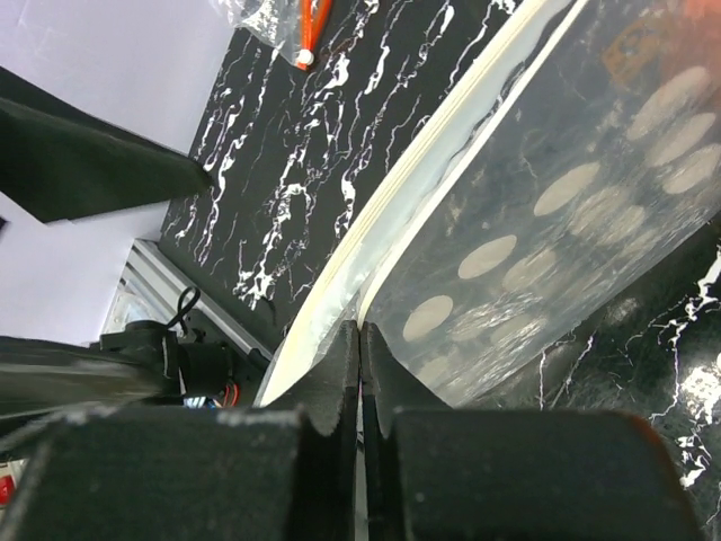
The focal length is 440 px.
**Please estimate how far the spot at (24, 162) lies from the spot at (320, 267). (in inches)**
13.3 in

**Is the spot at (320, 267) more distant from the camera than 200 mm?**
yes

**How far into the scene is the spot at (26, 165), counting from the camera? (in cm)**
14.3 cm

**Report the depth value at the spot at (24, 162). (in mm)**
142 mm

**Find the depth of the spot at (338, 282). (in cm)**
13.1 cm

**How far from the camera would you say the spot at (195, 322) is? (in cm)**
58.4 cm

